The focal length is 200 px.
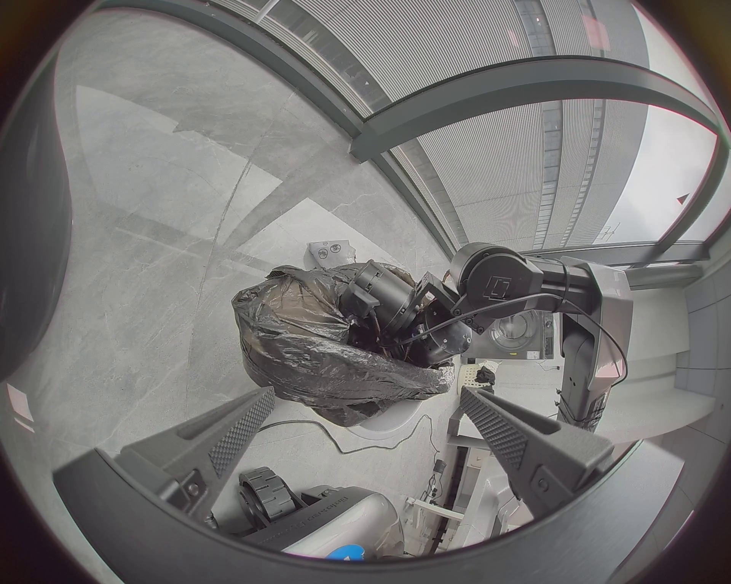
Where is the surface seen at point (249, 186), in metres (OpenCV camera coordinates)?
(-0.234, -0.214, 0.333)

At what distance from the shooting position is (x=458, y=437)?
52.12 inches

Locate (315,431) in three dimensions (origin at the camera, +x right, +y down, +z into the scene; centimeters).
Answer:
(-13.0, 36.7, 44.5)

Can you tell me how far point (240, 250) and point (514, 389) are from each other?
2.155m

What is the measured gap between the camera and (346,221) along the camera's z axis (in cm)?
56.3

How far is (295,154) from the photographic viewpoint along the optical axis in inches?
16.60

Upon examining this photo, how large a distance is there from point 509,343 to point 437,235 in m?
1.156

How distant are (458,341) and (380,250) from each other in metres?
0.545

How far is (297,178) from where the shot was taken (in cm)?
42.7

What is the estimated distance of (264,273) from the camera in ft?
1.178

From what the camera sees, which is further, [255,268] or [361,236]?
[361,236]

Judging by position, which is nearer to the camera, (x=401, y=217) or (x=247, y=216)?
(x=247, y=216)

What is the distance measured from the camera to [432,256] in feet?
3.849

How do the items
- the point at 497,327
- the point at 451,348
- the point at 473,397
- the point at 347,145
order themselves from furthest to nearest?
the point at 497,327 > the point at 347,145 > the point at 451,348 > the point at 473,397

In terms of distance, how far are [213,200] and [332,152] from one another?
15.95 inches

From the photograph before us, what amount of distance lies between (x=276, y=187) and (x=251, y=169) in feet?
0.227

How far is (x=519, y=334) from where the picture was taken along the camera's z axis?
1407mm

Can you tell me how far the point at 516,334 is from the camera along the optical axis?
1.425m

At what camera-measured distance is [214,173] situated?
27.5 centimetres

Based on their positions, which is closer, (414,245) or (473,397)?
(473,397)

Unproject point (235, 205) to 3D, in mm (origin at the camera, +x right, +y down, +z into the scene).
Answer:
(-246, -164, 313)

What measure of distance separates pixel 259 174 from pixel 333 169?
0.253 metres

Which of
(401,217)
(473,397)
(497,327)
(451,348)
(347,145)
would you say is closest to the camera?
(473,397)
